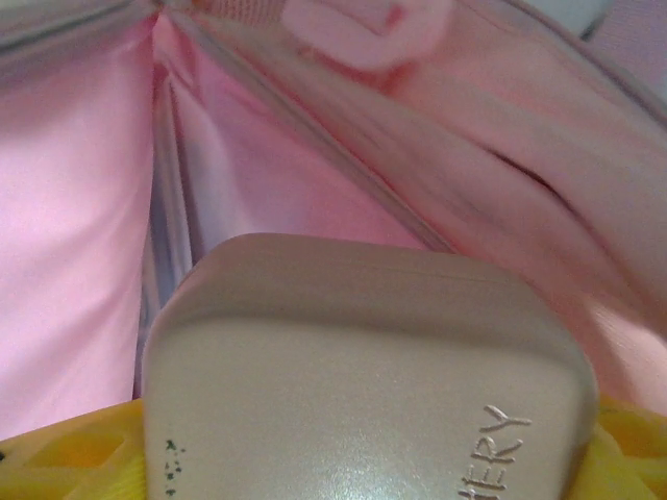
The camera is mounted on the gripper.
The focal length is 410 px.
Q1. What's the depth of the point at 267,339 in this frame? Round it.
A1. 2 inches

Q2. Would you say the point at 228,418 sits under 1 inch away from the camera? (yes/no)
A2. No

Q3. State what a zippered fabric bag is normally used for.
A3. Holding and carrying small items

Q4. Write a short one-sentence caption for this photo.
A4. A smooth beige object with raised lettering sits between yellow gripper parts in front of pink fabric.

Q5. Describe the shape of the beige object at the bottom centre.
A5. Boxy with rounded corners

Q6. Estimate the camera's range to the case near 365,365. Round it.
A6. 2 inches

